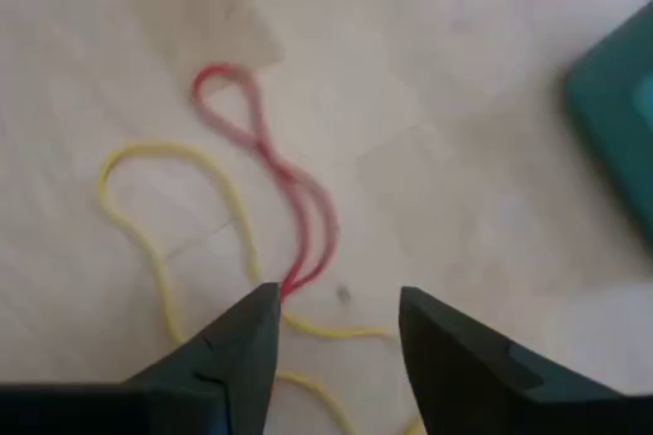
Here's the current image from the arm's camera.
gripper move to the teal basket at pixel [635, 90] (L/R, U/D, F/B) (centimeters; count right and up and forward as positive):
[13.8, 5.0, 9.9]
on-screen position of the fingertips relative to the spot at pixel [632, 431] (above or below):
above
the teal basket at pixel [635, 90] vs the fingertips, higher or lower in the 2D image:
higher
